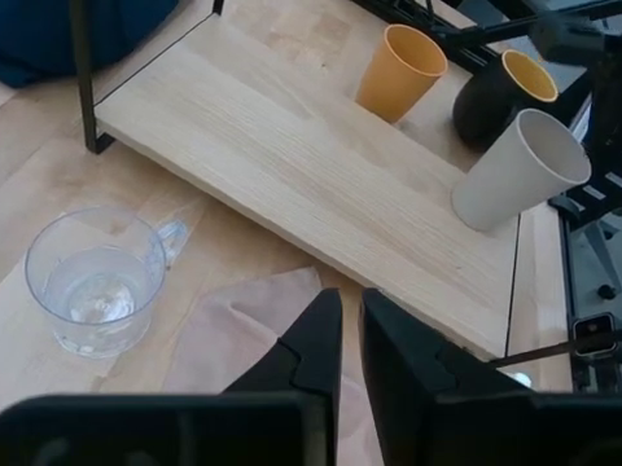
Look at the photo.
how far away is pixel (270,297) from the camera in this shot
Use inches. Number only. 14.0
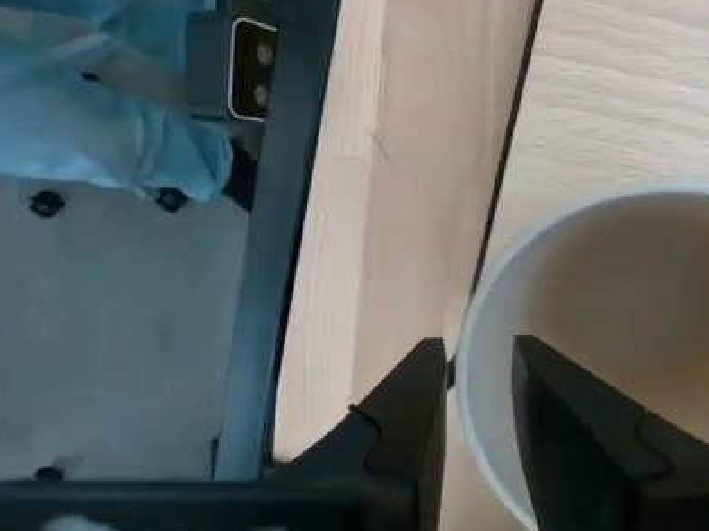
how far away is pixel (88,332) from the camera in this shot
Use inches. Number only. 63.5
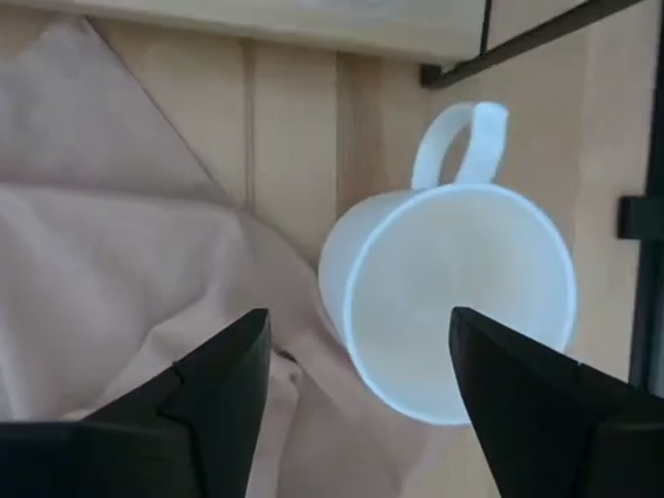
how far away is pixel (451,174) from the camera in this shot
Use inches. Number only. 9.1
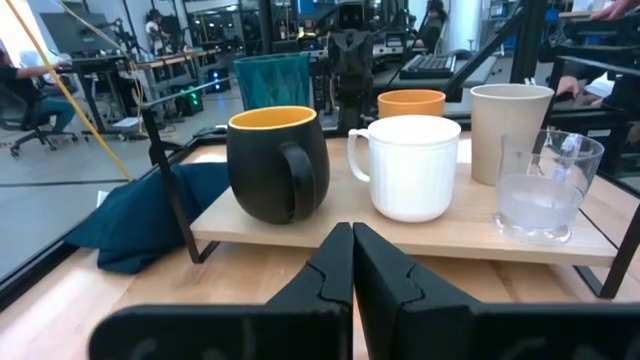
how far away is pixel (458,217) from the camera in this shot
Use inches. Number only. 13.0
